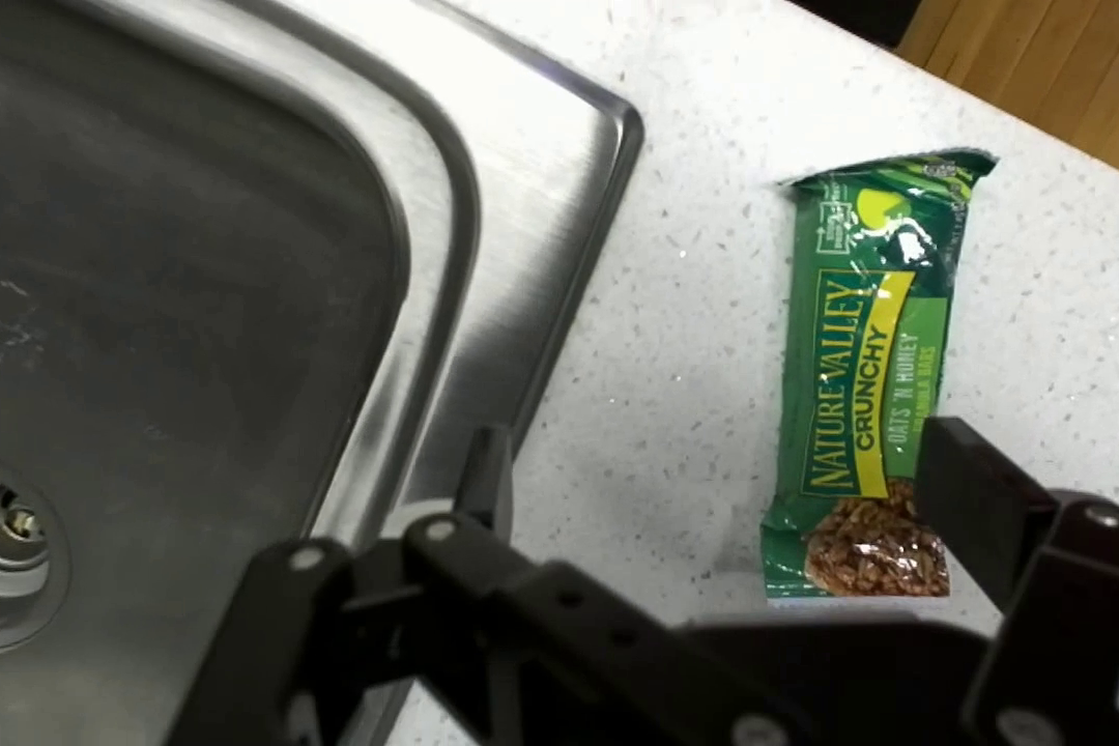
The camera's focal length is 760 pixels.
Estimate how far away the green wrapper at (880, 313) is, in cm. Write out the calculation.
True span ≈ 12.6 cm
Edge pixels: (855, 593), (895, 159)
Span in the image = √((895 - 855)² + (593 - 159)²) = 436 px
Distance from the camera = focal length · true span / span in the image = 760 · 12.6 / 436 = 22.0 cm
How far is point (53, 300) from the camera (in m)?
0.356
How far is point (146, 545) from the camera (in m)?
0.384
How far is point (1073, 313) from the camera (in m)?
0.230
